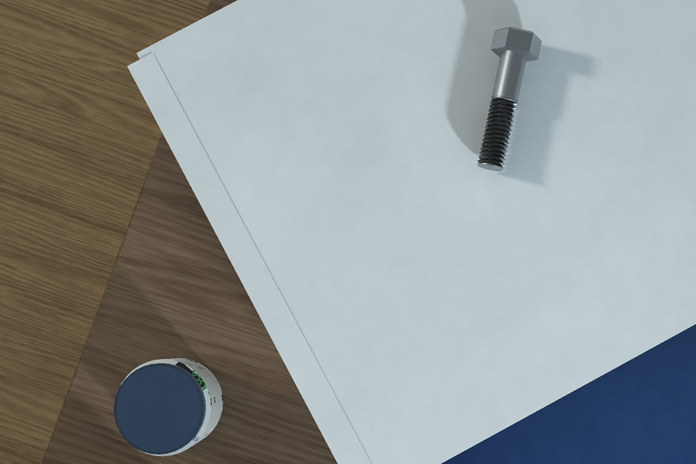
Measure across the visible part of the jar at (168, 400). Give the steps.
True span ≈ 6.9 cm
Opposite edges: (168, 359), (168, 455)
Span in pixels = 455 - 359 = 96 px
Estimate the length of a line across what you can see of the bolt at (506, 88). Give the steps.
True span ≈ 6.3 cm
Opposite edges: (489, 169), (519, 28)
Span in pixels = sqrt((519 - 489)^2 + (169 - 28)^2) = 144 px
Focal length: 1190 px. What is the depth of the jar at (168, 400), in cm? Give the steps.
Distance from the camera = focal length * true span / span in pixels = 1190 * 6.9 / 96 = 85.5 cm
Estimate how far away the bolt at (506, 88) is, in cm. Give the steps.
Distance from the camera = focal length * true span / span in pixels = 1190 * 6.3 / 144 = 52.1 cm
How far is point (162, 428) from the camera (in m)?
0.85
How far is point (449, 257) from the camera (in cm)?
52.7
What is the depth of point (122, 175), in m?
1.79
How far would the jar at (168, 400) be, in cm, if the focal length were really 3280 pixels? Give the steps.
Distance from the camera = focal length * true span / span in pixels = 3280 * 6.9 / 96 = 235.8 cm
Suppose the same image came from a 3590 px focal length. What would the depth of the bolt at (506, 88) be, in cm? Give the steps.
Distance from the camera = focal length * true span / span in pixels = 3590 * 6.3 / 144 = 157.1 cm
